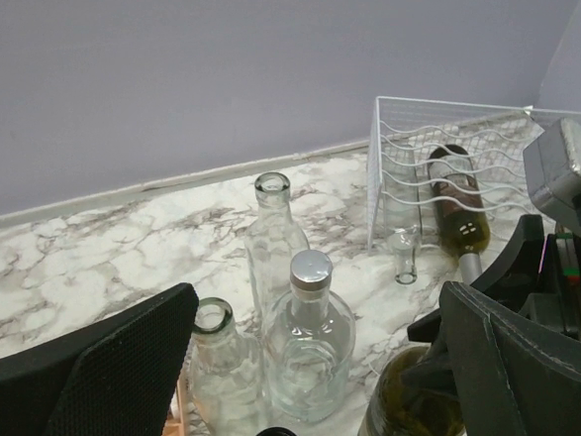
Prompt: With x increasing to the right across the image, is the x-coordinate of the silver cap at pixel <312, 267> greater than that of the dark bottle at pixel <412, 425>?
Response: No.

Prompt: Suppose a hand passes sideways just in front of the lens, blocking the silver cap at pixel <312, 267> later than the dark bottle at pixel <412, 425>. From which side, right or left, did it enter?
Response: Right.

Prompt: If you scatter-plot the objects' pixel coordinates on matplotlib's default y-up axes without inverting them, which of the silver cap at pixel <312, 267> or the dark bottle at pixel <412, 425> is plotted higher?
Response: The dark bottle.

